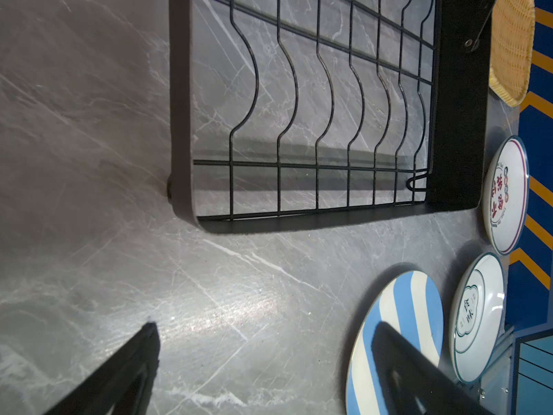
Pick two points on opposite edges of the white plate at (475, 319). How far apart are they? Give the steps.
Physical size: about 21.1 cm
Edge pixels: (466, 383), (484, 253)
Size in the image = sqrt((484 - 466)^2 + (383 - 253)^2) = 131 px
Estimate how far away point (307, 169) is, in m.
0.205
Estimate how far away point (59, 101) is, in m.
0.122
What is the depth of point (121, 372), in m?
0.067
